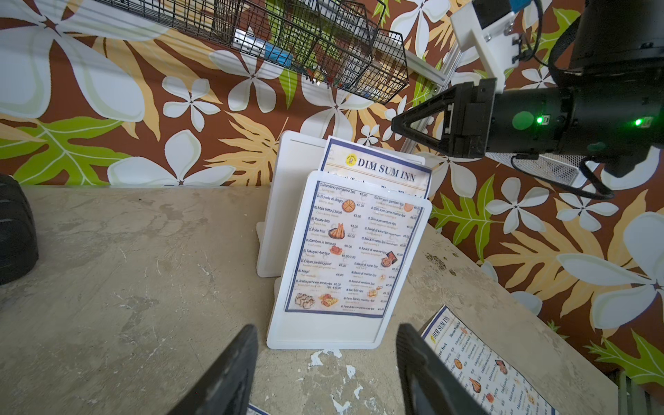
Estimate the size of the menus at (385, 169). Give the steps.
Physical span ≈ 13.2 cm
Endpoints: (324, 153), (429, 181)
Apparent span = √((429 - 324)² + (181 - 153)²) = 109 px
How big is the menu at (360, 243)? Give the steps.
Physical span ≈ 15.5 cm
Endpoints: (342, 314), (373, 194)
Apparent span = √((373 - 342)² + (314 - 194)²) = 124 px
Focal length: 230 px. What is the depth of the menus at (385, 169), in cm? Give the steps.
Distance = focal length · physical span / apparent span = 230 · 13.2 / 109 = 27.9 cm
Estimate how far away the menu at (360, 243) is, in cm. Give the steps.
Distance = focal length · physical span / apparent span = 230 · 15.5 / 124 = 28.8 cm
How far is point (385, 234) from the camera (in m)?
0.28
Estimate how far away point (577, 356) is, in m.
0.51
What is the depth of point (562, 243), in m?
0.58
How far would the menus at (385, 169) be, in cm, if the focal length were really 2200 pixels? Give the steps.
Distance = focal length · physical span / apparent span = 2200 · 13.2 / 109 = 266.4 cm
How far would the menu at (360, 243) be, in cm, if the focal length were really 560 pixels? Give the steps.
Distance = focal length · physical span / apparent span = 560 · 15.5 / 124 = 70.0 cm
